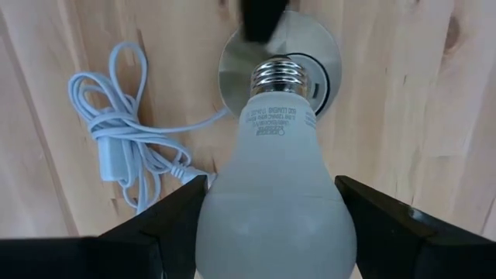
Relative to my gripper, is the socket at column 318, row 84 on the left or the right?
right
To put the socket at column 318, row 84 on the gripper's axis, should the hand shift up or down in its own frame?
up
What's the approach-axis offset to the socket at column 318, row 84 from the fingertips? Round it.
about 4 inches
